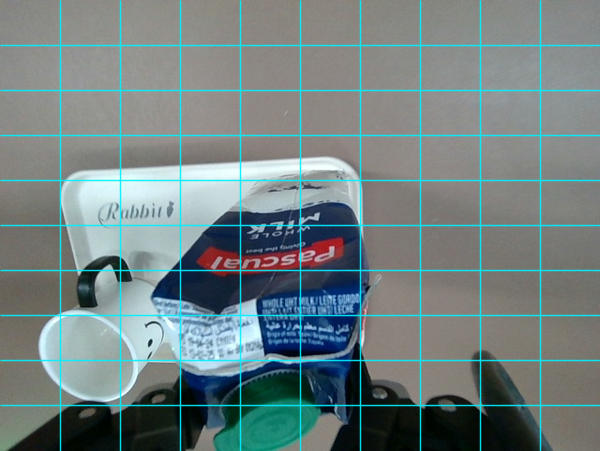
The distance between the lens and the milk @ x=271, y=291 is 11.0 cm.
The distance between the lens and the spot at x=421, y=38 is 31.0 cm.
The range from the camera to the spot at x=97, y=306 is 32.5 cm.
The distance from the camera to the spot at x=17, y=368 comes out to 45.2 cm.
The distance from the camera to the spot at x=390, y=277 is 37.0 cm.
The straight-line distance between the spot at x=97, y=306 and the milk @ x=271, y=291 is 28.2 cm.
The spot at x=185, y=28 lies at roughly 32.8 cm from the camera.
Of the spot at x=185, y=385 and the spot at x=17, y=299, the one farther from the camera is the spot at x=17, y=299.
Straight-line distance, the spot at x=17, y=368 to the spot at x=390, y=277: 47.2 cm.
